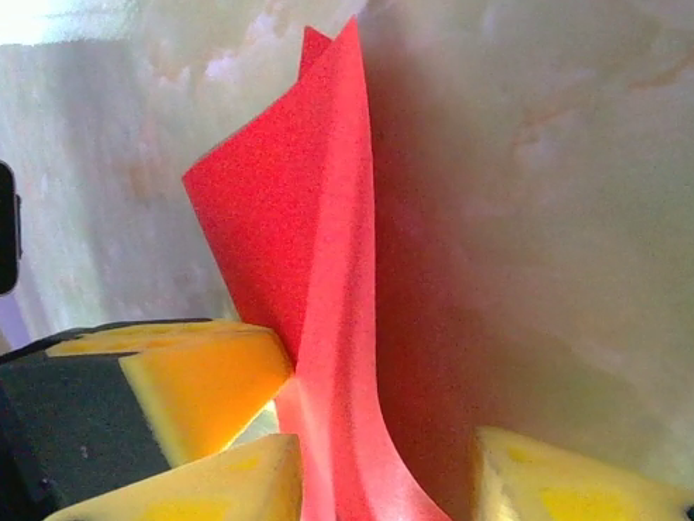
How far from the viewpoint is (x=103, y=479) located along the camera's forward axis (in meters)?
0.137

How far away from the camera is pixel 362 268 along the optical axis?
116mm

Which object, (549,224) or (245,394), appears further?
(245,394)

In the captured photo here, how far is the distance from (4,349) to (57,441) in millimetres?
63

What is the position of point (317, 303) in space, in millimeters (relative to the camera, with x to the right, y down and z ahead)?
(-7, 10, 132)

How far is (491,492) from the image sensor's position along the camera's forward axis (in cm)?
7.5

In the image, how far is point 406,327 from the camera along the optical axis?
115 millimetres

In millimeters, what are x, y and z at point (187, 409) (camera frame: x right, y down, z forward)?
(-38, 36, 135)

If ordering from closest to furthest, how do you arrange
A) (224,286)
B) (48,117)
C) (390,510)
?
(390,510) → (224,286) → (48,117)

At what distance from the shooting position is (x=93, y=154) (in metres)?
0.239

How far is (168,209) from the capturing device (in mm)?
193

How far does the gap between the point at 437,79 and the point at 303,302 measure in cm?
6.8

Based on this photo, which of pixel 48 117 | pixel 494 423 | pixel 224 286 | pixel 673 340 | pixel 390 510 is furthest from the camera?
pixel 48 117

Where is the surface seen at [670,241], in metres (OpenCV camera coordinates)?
(0.042, -0.002, 0.069)

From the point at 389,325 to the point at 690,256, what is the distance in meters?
0.064

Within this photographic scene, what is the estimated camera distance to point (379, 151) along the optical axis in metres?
0.105

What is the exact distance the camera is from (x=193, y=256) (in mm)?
190

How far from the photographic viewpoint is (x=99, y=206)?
25.5 centimetres

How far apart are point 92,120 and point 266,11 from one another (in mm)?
139

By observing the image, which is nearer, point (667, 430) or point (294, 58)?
point (667, 430)

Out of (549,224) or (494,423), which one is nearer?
(549,224)

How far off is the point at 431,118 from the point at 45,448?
123mm
